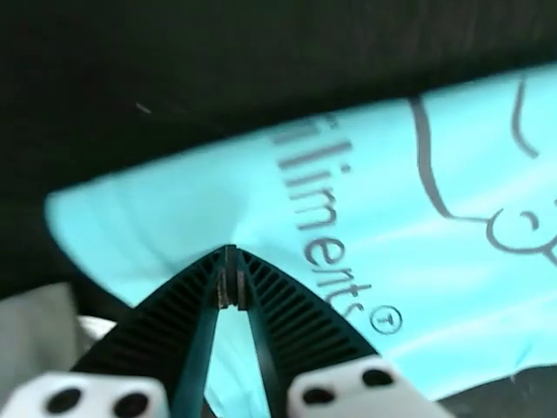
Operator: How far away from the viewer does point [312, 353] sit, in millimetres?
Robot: about 86 mm
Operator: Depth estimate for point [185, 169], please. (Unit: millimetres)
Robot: about 134 mm
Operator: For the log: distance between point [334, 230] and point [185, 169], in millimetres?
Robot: about 56 mm
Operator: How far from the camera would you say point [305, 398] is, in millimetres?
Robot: about 74 mm
